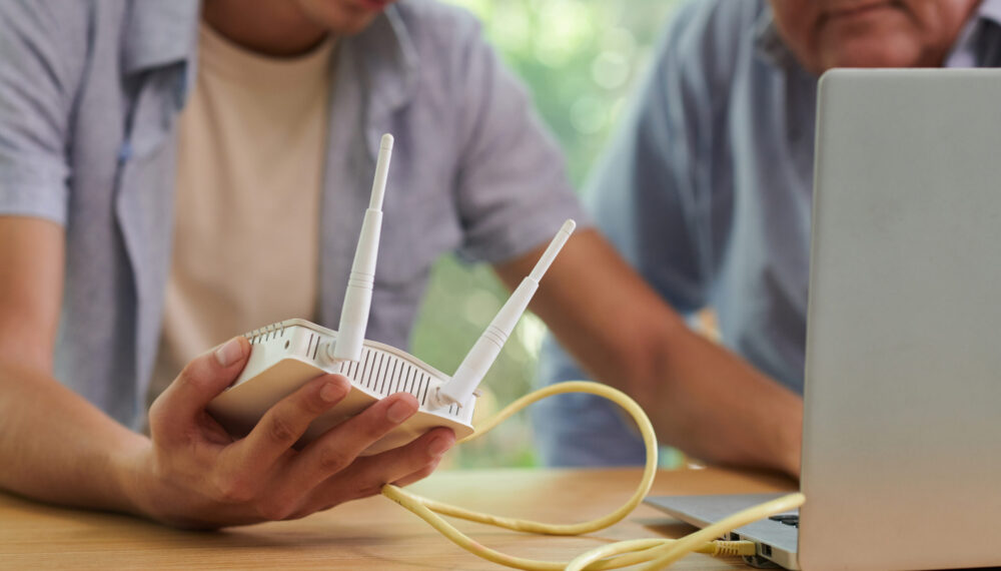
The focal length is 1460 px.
the depth at the white router at (364,357) (cm)? No need to be exact. Spell it out. Eighty centimetres
The spot at pixel (439,410) or the spot at pixel (24,387), which one's closer? The spot at pixel (439,410)
is the spot at pixel (912,153) closer than 200 centimetres to the camera
(Y/N) Y
